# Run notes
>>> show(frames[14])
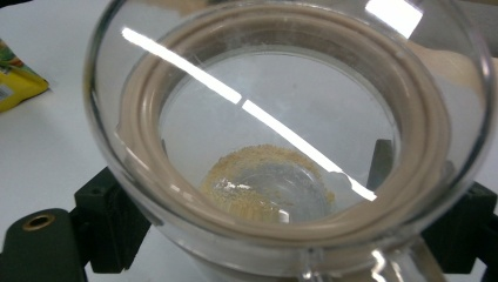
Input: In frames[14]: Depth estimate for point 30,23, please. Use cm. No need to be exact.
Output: Approx. 36 cm.
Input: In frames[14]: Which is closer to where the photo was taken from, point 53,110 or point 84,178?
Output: Point 84,178.
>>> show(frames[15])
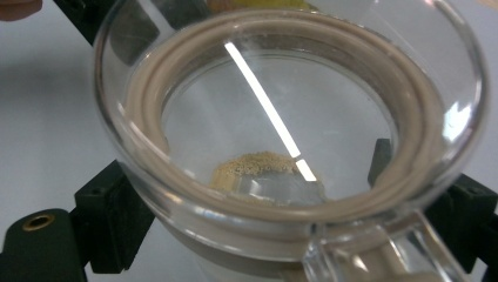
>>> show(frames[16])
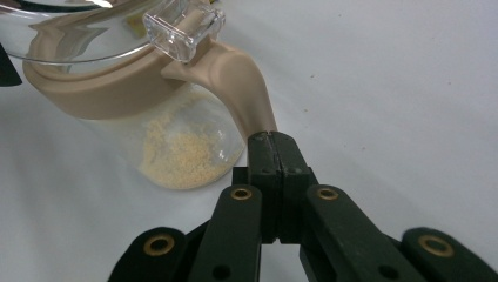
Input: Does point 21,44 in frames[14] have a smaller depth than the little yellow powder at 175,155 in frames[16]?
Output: No.
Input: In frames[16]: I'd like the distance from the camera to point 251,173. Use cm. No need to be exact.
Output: Approx. 7 cm.
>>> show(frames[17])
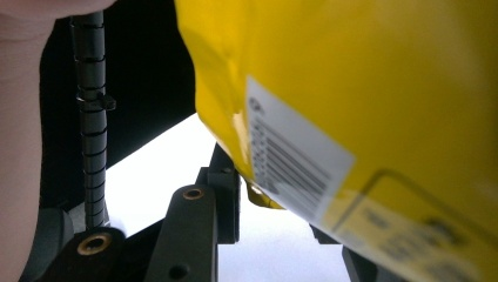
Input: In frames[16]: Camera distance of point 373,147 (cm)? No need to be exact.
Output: Approx. 15 cm.
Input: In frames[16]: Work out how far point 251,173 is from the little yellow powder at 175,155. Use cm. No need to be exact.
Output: Approx. 11 cm.
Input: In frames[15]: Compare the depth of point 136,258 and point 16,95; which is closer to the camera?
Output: Point 136,258.
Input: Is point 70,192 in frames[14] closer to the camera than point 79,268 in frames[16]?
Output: No.
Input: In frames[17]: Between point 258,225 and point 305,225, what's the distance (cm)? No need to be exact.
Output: Approx. 4 cm.
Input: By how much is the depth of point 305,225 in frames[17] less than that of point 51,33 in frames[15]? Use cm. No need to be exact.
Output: 3 cm.
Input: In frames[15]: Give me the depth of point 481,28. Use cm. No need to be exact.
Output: Approx. 24 cm.
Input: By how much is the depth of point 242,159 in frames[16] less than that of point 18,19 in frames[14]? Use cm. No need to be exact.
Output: 21 cm.
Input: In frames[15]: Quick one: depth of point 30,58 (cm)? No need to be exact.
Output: Approx. 23 cm.
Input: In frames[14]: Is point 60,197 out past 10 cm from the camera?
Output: Yes.
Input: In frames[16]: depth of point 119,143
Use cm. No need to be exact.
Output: Approx. 19 cm.
